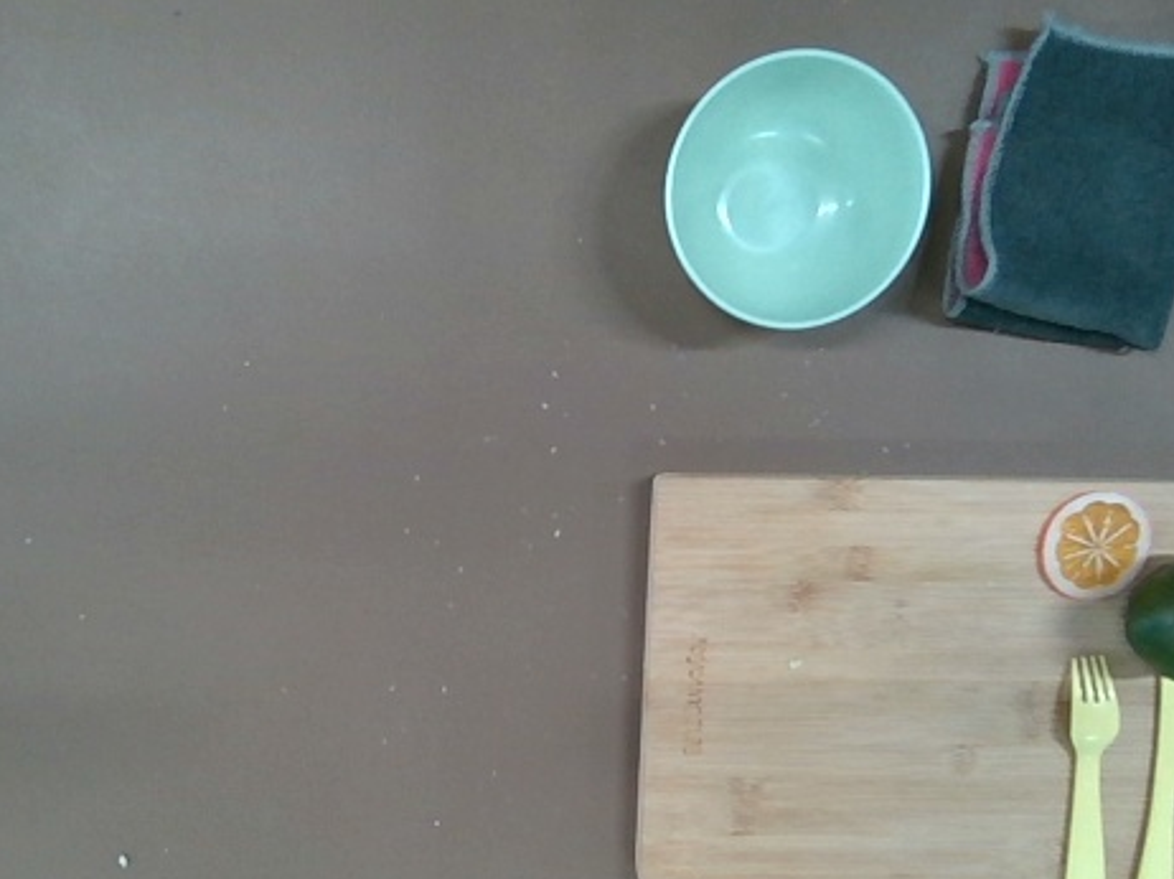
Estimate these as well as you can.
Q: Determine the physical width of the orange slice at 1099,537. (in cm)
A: 5.7 cm
